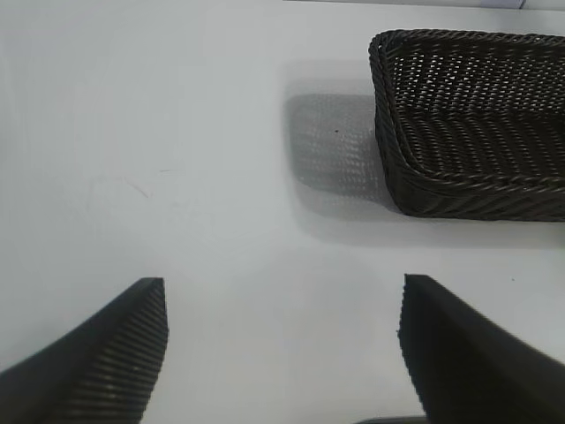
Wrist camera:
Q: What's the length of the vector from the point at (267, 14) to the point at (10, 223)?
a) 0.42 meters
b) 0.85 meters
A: a) 0.42 meters
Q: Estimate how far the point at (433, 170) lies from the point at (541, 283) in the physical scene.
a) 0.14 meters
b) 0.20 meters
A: a) 0.14 meters
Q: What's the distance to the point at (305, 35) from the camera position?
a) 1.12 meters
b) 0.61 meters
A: b) 0.61 meters
